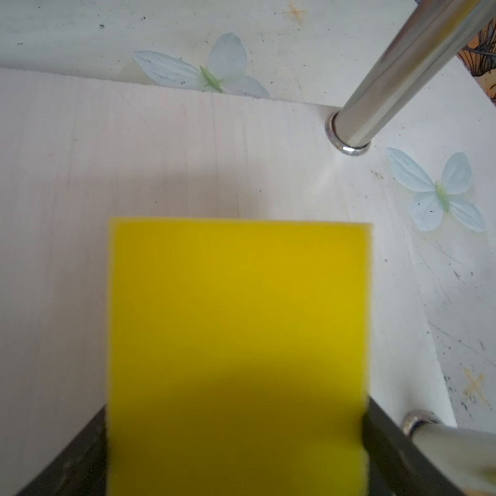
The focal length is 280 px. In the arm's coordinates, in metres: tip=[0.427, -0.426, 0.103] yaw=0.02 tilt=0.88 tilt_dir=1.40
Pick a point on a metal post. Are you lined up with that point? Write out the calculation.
Metal post: pixel (390, 77)
Where the gripper would land if lowered straight down: (227, 394)
Offset right in the picture ≈ 0.066 m
Offset up in the picture ≈ 0.126 m
Picture right, in the arm's axes = (cos(yaw), sin(yaw)) = (cos(0.02), sin(0.02)) = (1.000, 0.020)
Picture up, in the arm's axes = (-sin(yaw), cos(yaw)) = (-0.020, 1.000)
Move = offset right × picture right + offset up × picture up = 0.066 × (1.000, 0.020) + 0.126 × (-0.020, 1.000) = (0.063, 0.127) m
New position = tip + move = (0.427, -0.426) + (0.063, 0.127) = (0.490, -0.299) m
Length of the move = √(0.063² + 0.127²) = 0.142 m
Lined up (within 0.02 m)? 0.142 ≥ 0.02, so no
